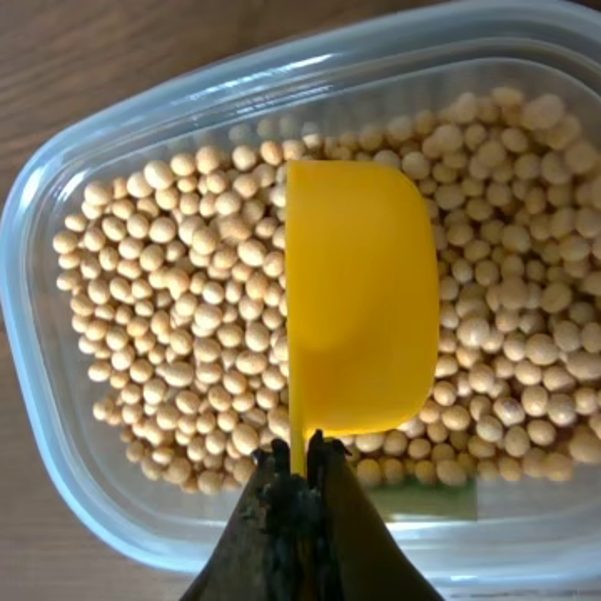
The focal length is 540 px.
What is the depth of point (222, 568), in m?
0.06
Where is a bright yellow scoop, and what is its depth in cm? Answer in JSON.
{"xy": [363, 272], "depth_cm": 11.1}
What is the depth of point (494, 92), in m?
0.12
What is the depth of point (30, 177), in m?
0.13
